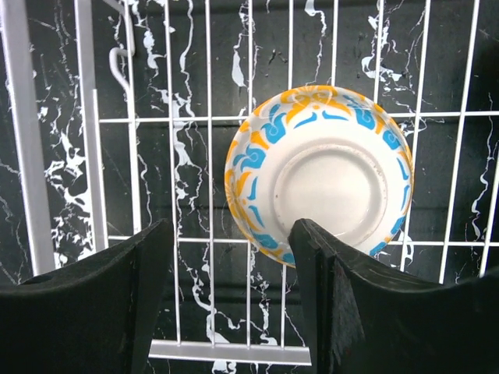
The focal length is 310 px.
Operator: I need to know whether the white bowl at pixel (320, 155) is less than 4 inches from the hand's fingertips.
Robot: Yes.
